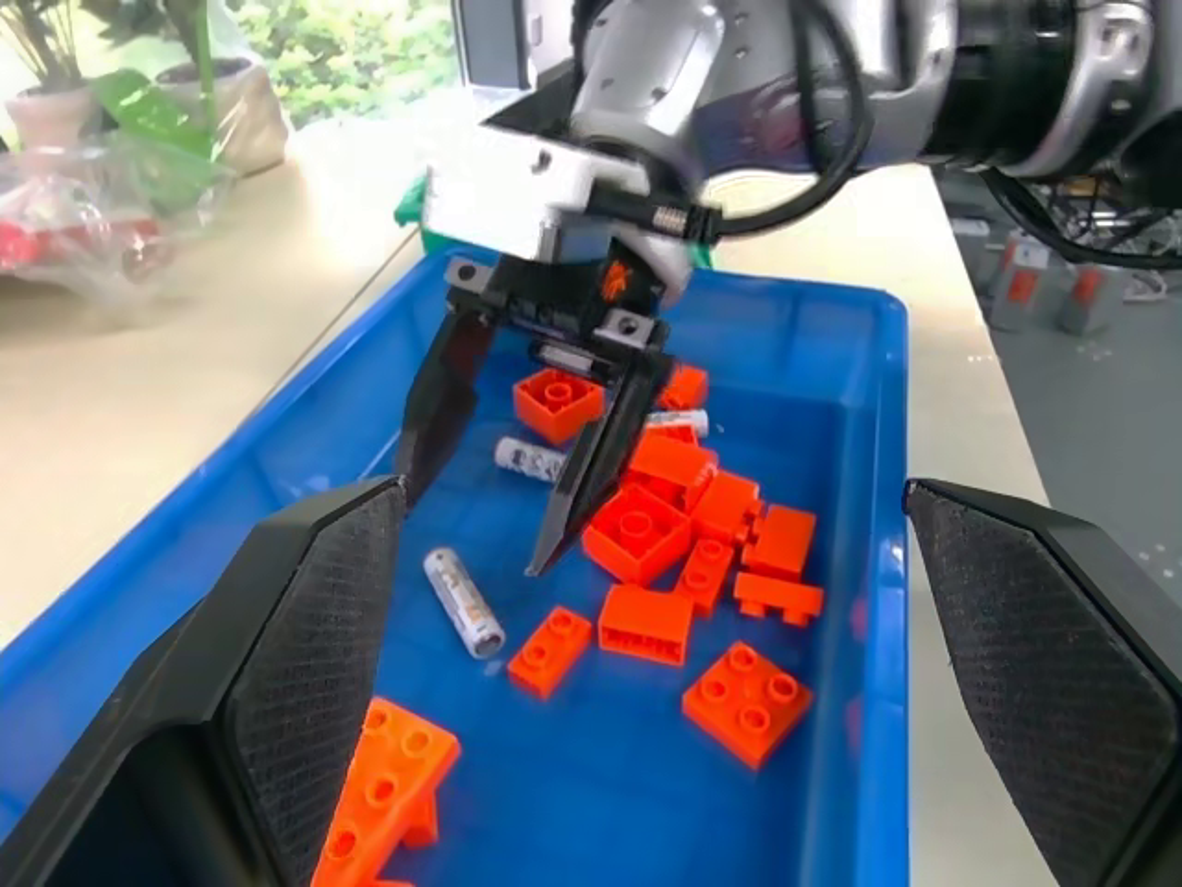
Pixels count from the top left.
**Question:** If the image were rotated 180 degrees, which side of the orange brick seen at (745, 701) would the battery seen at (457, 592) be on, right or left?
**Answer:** Right

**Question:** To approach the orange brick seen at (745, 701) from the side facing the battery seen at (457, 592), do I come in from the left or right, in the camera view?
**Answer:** Left

